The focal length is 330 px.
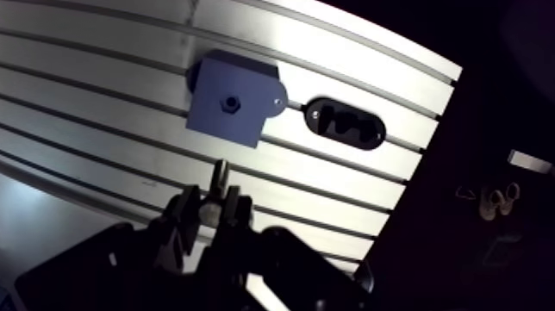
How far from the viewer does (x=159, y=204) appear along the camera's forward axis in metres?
0.438

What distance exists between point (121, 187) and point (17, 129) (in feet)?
0.668

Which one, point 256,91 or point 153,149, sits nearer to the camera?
point 256,91

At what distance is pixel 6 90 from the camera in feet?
1.181

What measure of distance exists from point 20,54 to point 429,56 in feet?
1.772

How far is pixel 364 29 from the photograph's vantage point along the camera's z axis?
0.347m

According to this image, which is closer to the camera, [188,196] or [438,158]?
[188,196]

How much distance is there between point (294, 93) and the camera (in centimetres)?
37.7

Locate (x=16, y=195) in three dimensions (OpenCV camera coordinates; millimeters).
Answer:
(-430, 62, 417)

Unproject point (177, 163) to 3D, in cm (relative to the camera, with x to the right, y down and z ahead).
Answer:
(-12.9, 1.0, 41.4)

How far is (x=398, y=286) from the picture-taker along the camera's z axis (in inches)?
72.76

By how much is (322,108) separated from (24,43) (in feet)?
1.348

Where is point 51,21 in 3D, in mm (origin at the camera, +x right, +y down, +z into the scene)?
(-289, -175, 326)

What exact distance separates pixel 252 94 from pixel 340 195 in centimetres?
20.8

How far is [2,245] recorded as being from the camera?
46.8 cm

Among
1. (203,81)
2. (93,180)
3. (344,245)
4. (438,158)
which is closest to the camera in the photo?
(203,81)

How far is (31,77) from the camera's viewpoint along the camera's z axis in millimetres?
355

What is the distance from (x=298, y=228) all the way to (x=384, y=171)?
14.4cm

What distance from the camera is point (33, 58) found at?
1.129 ft

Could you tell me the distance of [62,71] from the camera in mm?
355

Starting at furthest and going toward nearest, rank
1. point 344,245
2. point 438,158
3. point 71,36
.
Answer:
point 438,158, point 344,245, point 71,36

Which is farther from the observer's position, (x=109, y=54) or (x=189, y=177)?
(x=189, y=177)

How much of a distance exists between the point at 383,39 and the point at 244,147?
0.213 m
